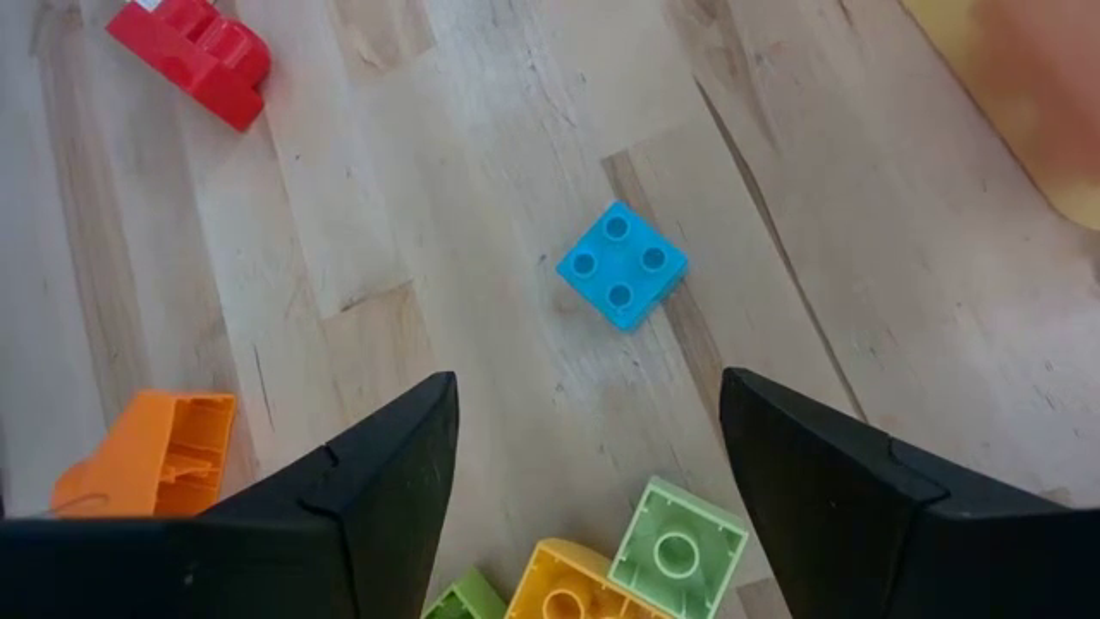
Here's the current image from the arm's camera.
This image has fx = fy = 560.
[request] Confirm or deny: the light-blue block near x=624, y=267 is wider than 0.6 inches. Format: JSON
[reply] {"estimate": true}
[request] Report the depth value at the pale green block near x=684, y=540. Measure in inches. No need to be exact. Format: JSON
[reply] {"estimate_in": 7}
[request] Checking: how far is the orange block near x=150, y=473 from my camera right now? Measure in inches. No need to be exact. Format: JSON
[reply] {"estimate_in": 8}
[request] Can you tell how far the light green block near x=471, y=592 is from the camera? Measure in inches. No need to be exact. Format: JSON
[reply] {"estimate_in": 7}
